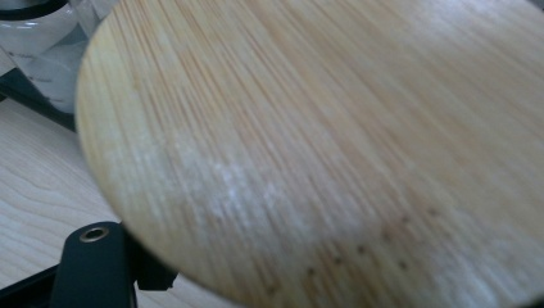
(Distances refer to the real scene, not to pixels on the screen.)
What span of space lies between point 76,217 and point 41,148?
7.6 centimetres

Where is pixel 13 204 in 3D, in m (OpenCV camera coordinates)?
(-0.190, 0.038, 0.204)

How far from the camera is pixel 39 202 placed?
20.6cm

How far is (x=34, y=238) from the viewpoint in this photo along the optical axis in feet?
0.632

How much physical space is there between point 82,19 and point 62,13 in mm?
15

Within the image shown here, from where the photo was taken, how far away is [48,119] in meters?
0.247

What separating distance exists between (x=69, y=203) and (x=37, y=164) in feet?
0.159

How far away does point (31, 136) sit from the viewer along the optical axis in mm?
236

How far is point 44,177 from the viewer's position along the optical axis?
0.217 meters

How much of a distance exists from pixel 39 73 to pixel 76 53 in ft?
0.096

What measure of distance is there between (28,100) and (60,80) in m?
0.062

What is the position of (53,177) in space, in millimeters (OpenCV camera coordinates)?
(-172, 19, 218)

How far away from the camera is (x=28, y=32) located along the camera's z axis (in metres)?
0.175

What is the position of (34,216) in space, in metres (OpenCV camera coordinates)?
(-0.172, 0.045, 0.201)

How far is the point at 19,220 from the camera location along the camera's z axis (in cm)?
19.9

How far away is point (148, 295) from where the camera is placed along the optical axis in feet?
0.591

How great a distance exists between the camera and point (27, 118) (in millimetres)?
246
